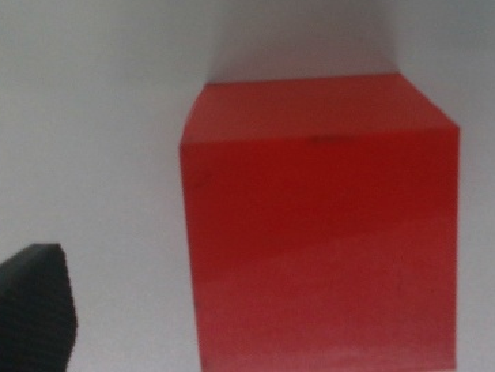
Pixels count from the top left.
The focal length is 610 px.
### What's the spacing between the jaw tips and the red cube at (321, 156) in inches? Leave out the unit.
1.2

